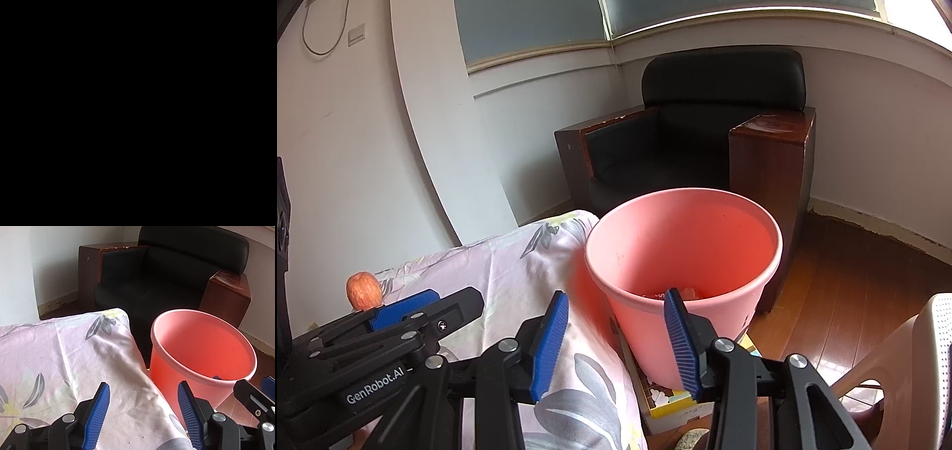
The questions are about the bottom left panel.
Operator: Report the depth value at the desk at <16, 354>. [cm]
Robot: 25.9
Operator: Report the depth value at the surface at <44, 321>. [cm]
Robot: 32.0
Operator: Report the depth value at the surface at <29, 281>. [cm]
Robot: 78.9
Operator: Report the depth value at the surface at <153, 420>. [cm]
Robot: 20.4
